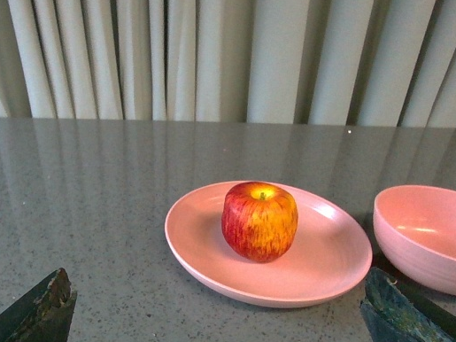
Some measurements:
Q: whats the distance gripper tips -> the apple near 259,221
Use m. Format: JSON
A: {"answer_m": 0.202}
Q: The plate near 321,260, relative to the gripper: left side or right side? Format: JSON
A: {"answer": "right"}
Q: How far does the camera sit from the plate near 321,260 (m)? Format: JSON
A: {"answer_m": 0.333}
